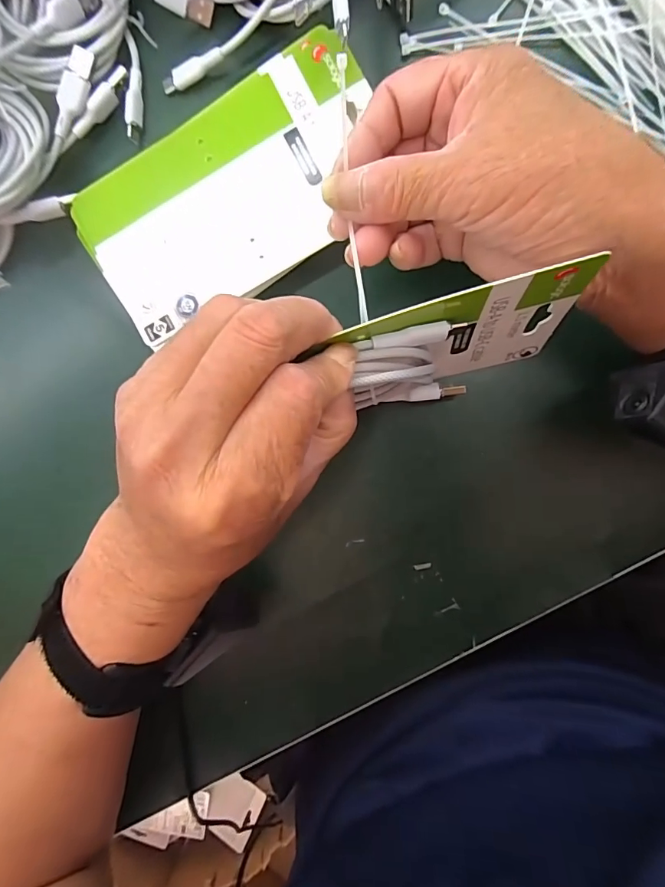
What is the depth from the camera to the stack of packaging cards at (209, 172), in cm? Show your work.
Opposite edges: (76, 232), (341, 45)
Actual size across the view ≈ 18.5 cm
Size in pixels = √((341 - 76)² + (232 - 45)²) = 324 px
Focal length ≈ 450 px
Distance from the camera = focal length · actual size / size in pixels = 450 · 18.5 / 324 = 25.7 cm
